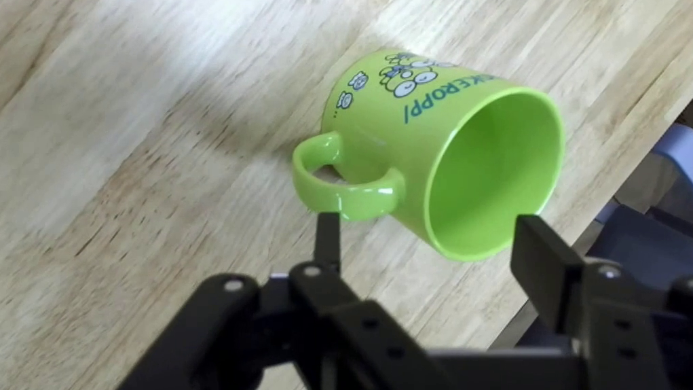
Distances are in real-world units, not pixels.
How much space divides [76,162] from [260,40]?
0.10 meters

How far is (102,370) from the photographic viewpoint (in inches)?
10.68

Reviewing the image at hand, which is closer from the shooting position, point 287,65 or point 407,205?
point 407,205

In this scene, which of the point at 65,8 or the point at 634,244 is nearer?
the point at 65,8

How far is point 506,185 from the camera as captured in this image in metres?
0.26

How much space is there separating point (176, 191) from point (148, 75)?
2.36 inches

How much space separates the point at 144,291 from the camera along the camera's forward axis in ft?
0.87

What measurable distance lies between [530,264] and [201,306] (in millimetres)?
100

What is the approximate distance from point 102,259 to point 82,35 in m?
0.11

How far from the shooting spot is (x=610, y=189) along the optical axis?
0.47m

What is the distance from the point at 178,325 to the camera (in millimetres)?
102

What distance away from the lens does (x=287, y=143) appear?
0.27m

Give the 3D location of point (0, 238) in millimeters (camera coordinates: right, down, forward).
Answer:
(-152, 19, 218)

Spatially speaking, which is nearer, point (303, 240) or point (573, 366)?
point (573, 366)

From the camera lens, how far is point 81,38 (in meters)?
0.20

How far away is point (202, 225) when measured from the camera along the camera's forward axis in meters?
0.27

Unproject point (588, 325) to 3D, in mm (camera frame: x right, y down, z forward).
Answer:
(47, 25, 97)
